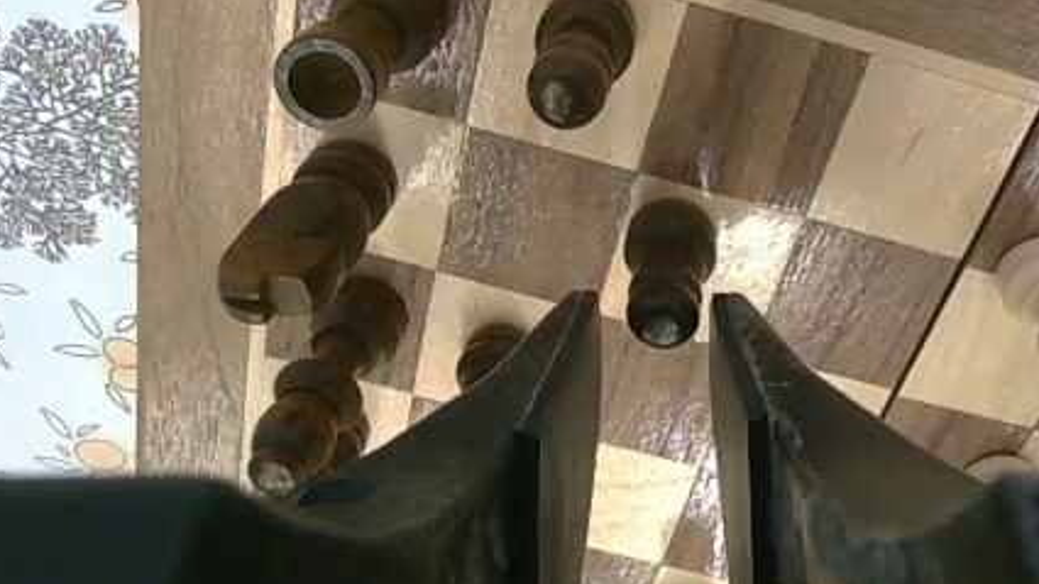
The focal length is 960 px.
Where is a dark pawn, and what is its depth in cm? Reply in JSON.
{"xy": [668, 245], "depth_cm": 15.5}
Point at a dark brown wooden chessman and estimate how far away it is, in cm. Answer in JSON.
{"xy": [311, 431], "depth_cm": 14.8}
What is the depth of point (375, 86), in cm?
12.4
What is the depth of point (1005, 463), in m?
0.185
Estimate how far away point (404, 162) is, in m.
0.163
